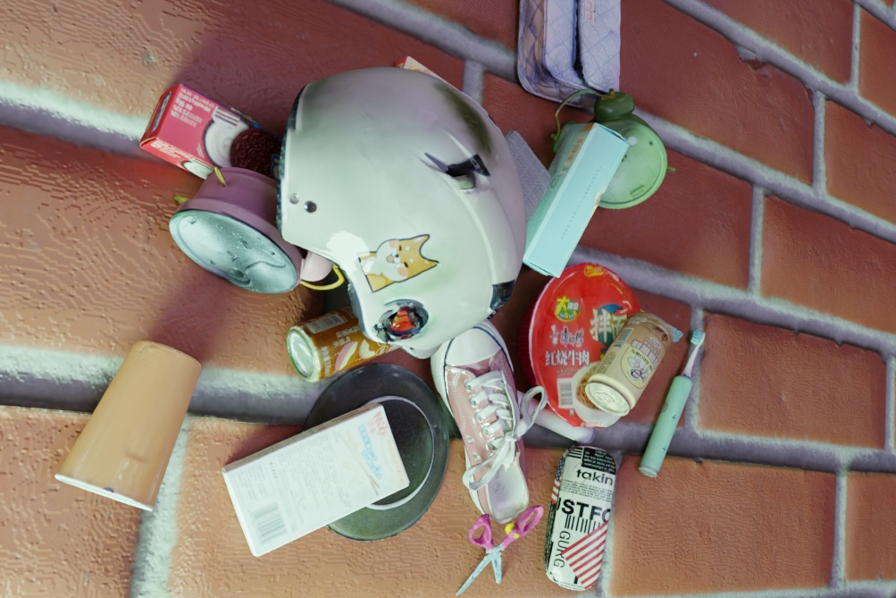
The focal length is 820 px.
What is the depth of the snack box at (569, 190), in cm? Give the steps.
Endpoints: (604, 125), (529, 268)
True span ≈ 18.3 cm
Span in pixels = sqrt((604 - 529)^2 + (268 - 125)^2) = 161 px
Depth = focal length * true span / span in pixels = 820 * 18.3 / 161 = 93.2 cm
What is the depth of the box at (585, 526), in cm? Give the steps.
Endpoints: (592, 446), (568, 589)
True span ≈ 17.2 cm
Span in pixels = sqrt((592 - 568)^2 + (589 - 446)^2) = 145 px
Depth = focal length * true span / span in pixels = 820 * 17.2 / 145 = 97.3 cm
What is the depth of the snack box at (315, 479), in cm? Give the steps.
Endpoints: (235, 514), (395, 444)
True span ≈ 16.3 cm
Span in pixels = sqrt((395 - 235)^2 + (514 - 444)^2) = 175 px
Depth = focal length * true span / span in pixels = 820 * 16.3 / 175 = 76.4 cm
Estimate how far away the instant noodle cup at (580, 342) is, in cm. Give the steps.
Endpoints: (580, 263), (580, 427)
True span ≈ 19.5 cm
Span in pixels = 427 - 263 = 164 px
Depth = focal length * true span / span in pixels = 820 * 19.5 / 164 = 97.5 cm
